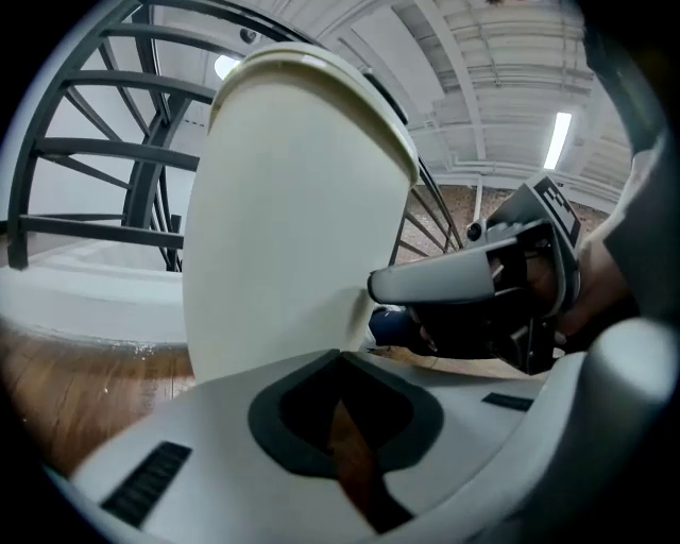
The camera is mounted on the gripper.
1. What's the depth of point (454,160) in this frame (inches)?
128.6
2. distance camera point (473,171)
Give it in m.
3.134
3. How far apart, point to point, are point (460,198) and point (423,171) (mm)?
4007
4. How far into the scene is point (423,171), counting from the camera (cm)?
106.9
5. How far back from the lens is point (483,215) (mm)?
3238
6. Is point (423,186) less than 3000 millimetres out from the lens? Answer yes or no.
No.
